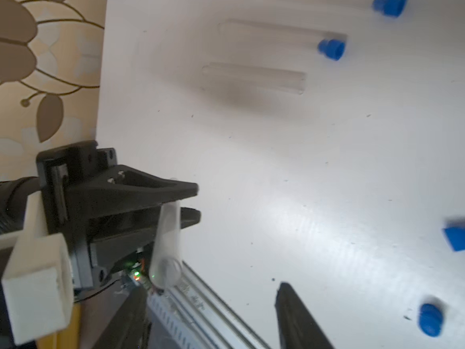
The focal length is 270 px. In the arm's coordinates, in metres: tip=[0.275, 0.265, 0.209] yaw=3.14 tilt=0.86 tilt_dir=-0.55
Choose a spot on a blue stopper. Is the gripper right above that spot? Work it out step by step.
Blue stopper: at (389, 3)
Spot straight below the gripper: (366, 201)
Gap right in the picture: about 0.013 m
Gap up in the picture: about 0.153 m
Picture right, in the arm's axes = (cos(yaw), sin(yaw)) = (cos(3.14), sin(3.14)) = (-1.000, 0.002)
Picture up, in the arm's axes = (-sin(yaw), cos(yaw)) = (-0.002, -1.000)
Move = gap right * picture right + gap up * picture up = 0.013 * (-1.000, 0.002) + 0.153 * (-0.002, -1.000) = (-0.013, -0.153) m
Goal = tip + move = (0.275, 0.265) + (-0.013, -0.153) = (0.262, 0.112) m
Distance to move = sqrt((-0.013)^2 + (-0.153)^2) = 0.154 m
Lined up (within 0.02 m)? 0.154 >= 0.02, so no
